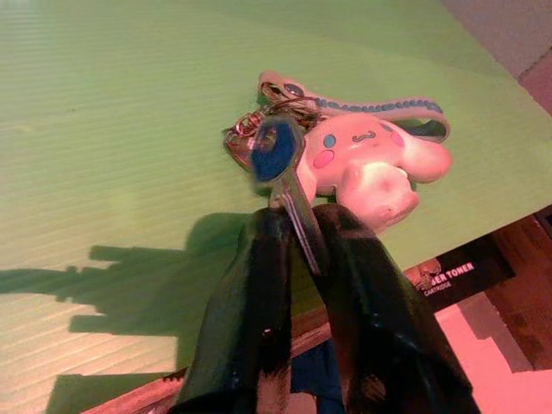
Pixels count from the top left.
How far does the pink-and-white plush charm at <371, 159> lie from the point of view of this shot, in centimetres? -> Around 11.4 centimetres.
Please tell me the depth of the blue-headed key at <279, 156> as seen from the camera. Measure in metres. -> Around 0.116 metres.
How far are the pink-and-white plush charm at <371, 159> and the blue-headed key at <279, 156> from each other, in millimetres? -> Around 31 millimetres.
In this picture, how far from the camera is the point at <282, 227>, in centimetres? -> Around 9.5 centimetres.
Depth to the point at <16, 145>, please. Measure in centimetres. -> Around 10.6 centimetres.
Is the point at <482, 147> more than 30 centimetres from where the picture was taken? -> No.
